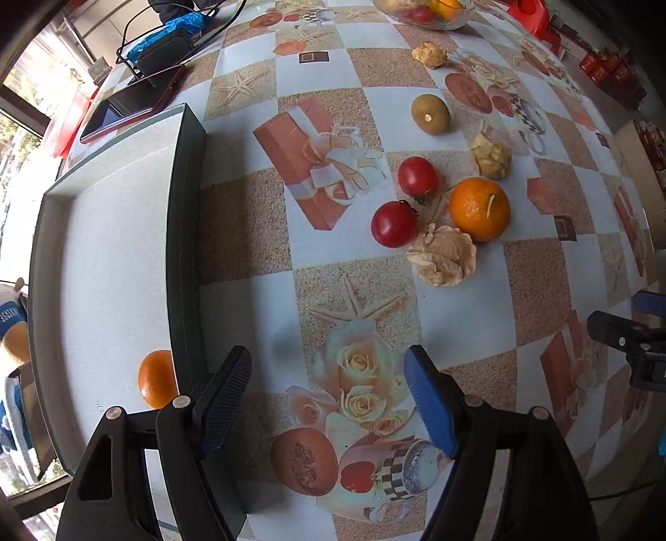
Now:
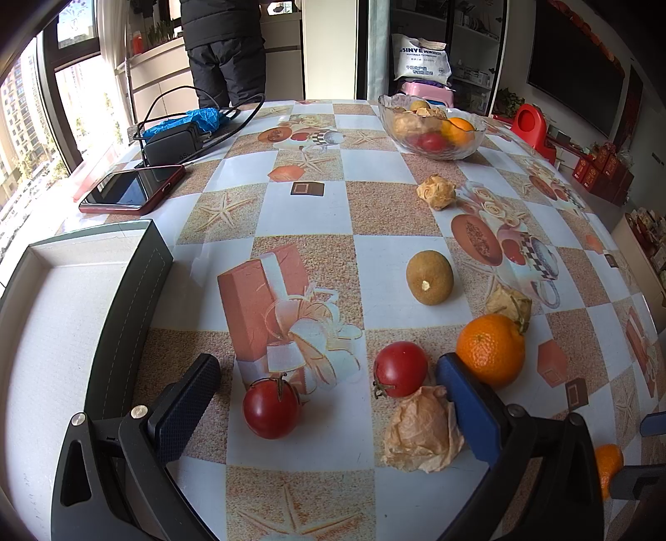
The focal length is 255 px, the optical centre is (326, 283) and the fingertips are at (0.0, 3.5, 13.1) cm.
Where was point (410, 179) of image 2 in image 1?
[404, 45]
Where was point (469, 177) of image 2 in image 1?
[460, 45]
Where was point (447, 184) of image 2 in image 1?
[439, 49]
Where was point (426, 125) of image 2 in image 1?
[416, 2]
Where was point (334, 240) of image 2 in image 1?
[347, 92]
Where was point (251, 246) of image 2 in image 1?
[277, 104]
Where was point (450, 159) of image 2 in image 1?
[440, 29]
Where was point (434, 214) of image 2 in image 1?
[429, 72]
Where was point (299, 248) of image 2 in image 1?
[319, 100]
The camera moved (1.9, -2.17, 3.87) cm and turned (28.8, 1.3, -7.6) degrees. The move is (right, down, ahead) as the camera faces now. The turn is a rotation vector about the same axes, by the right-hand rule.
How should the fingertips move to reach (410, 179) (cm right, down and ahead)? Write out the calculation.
In image 1: (404, 45)
Lens distortion: too large to triangulate
Depth ≈ 20.3 cm
Right of the camera ≈ 7.3 cm
Down from the camera ≈ -9.2 cm
Offset = (right, down, depth) − fingertips = (7.3, -9.2, 20.3) − (0.0, 3.5, 13.1) = (7.3, -12.7, 7.2) cm
Between the fingers? no
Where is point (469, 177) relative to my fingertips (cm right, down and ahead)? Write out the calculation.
In image 1: (460, 45)
Lens distortion: too large to triangulate
Depth ≈ 21.4 cm
Right of the camera ≈ 14.5 cm
Down from the camera ≈ -10.8 cm
Offset = (right, down, depth) − fingertips = (14.5, -10.8, 21.4) − (0.0, 3.5, 13.1) = (14.5, -14.3, 8.3) cm
Between the fingers? no
